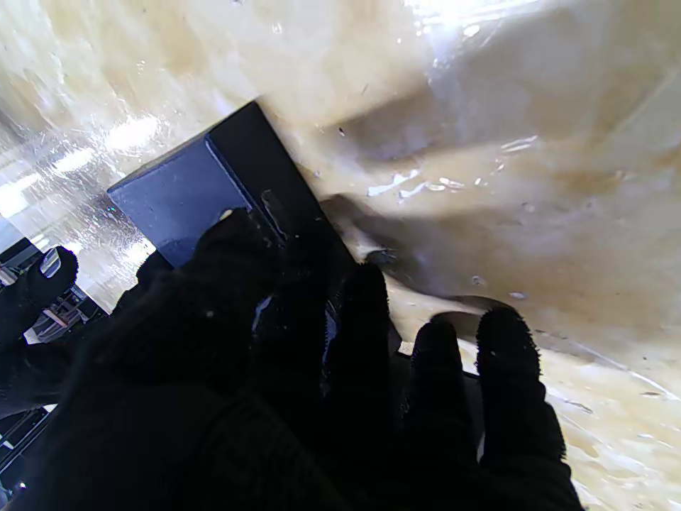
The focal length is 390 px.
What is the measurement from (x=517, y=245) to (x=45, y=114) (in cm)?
30.5

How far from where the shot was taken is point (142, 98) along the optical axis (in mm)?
181

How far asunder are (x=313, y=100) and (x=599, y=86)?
3.11 inches

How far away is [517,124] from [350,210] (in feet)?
0.22

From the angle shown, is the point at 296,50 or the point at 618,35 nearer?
the point at 618,35

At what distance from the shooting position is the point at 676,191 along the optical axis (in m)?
0.09

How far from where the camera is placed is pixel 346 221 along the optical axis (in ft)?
0.50

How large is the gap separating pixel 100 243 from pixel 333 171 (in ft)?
1.24

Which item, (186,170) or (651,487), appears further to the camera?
(651,487)

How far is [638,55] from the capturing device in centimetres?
7.5

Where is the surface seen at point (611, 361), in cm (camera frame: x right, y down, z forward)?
(9.2, 3.6, 13.1)

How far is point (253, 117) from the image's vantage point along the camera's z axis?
0.448ft

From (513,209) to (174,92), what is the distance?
14.2 centimetres

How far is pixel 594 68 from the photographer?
0.08 metres

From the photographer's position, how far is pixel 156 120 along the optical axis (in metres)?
0.19

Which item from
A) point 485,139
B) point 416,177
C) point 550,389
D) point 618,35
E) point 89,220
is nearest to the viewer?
point 618,35

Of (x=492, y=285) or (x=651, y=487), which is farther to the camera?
(x=651, y=487)

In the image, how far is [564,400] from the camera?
0.522 ft

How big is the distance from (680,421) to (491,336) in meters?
0.07

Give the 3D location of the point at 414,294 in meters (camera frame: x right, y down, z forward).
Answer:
(0.032, 0.017, 0.166)

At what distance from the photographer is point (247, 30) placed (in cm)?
12.2

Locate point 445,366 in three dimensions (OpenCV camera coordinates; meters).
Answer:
(0.035, 0.037, 0.129)

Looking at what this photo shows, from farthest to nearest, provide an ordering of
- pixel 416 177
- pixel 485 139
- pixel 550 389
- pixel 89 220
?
pixel 89 220 → pixel 550 389 → pixel 416 177 → pixel 485 139
